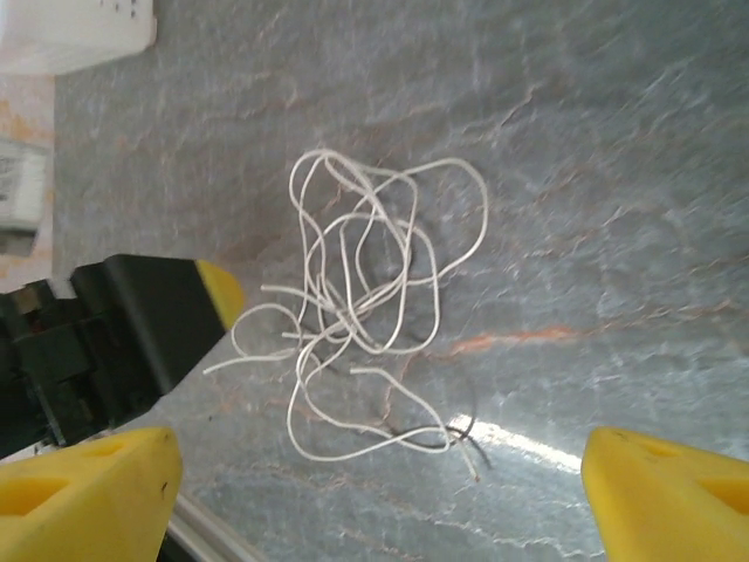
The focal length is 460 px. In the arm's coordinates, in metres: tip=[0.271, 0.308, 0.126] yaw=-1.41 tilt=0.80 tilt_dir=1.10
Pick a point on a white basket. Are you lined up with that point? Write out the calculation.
White basket: at (48, 35)
Where the gripper would land if lowered straight down: (558, 363)
Gap right in the image ≈ -0.294 m
Gap up in the image ≈ 0.188 m
Image right, in the arm's axes = (cos(yaw), sin(yaw)) = (cos(-1.41), sin(-1.41)) = (0.160, -0.987)
Image up, in the arm's axes = (-sin(yaw), cos(yaw)) = (0.987, 0.160)
Move = gap right × image right + gap up × image up = -0.294 × (0.160, -0.987) + 0.188 × (0.987, 0.160) = (0.139, 0.320) m
New position = tip + move = (0.271, 0.308) + (0.139, 0.320) = (0.410, 0.628) m
Length of the move = √(0.139² + 0.320²) = 0.349 m
Lined up (within 0.02 m)? 0.349 ≥ 0.02, so no
